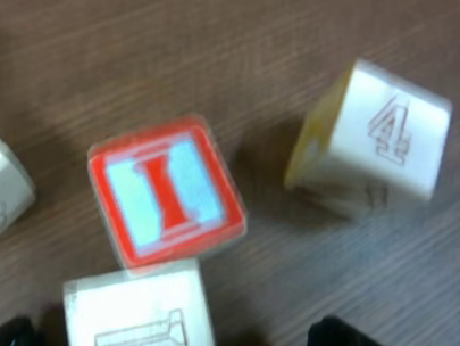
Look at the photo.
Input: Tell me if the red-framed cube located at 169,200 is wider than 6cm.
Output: no
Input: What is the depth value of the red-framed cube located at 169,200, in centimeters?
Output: Roughly 9.0cm.
